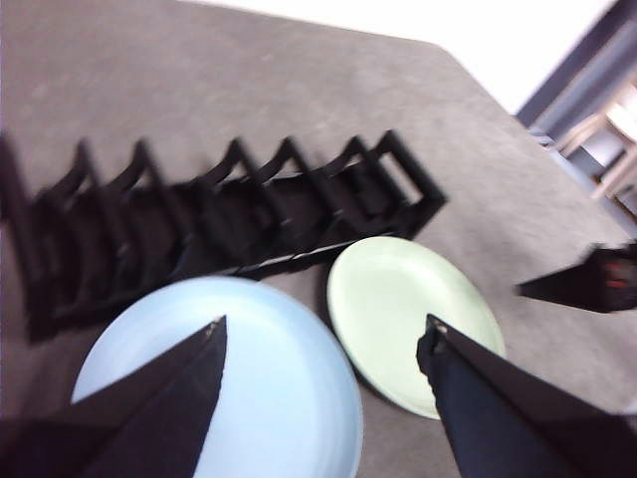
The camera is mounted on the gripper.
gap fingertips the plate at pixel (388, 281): 36.7cm
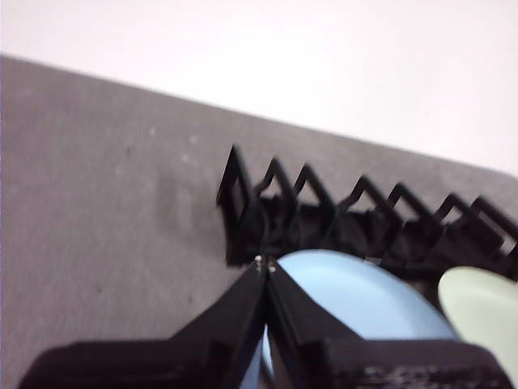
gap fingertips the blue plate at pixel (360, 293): 29.2cm
